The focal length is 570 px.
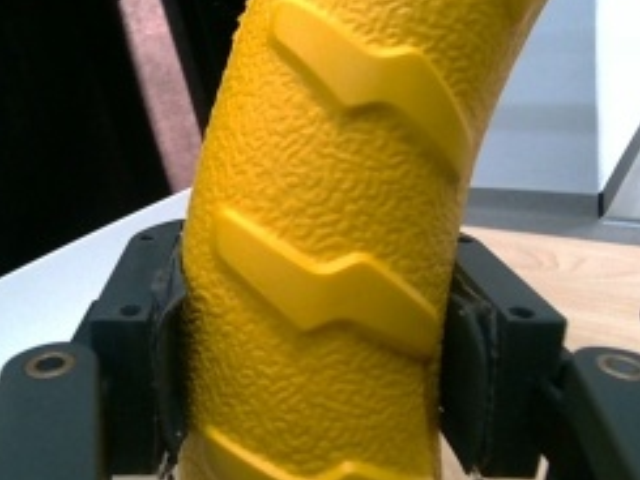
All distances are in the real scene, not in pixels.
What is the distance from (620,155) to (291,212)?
1953 mm

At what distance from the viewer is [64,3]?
4.051ft

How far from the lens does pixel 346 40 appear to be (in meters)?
0.069

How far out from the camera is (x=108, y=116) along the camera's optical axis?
1.373 metres

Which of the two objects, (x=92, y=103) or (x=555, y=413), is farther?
(x=92, y=103)

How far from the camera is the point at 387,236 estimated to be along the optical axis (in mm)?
73

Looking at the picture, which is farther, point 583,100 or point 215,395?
point 583,100

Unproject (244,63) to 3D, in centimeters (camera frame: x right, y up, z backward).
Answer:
(-1.0, 2.4, -7.6)

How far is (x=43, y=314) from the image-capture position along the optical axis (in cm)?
32.7

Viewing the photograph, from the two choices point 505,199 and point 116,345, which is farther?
point 505,199

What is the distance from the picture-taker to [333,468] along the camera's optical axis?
0.239 ft

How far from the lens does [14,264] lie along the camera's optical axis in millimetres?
1220

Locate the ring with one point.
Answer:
(327, 246)

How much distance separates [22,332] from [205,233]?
293 millimetres

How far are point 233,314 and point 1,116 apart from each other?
1306 mm

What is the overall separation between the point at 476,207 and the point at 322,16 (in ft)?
6.246

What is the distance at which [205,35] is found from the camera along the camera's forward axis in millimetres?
1426

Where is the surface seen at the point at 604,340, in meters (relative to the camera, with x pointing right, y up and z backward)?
(0.185, -0.066, -0.397)
